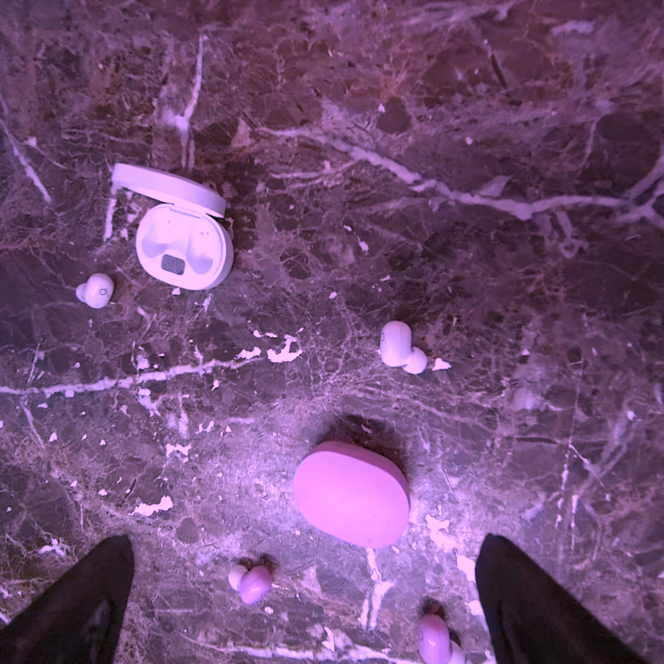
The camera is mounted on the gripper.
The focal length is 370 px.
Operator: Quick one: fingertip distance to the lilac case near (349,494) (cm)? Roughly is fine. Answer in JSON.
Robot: {"value_cm": 9}
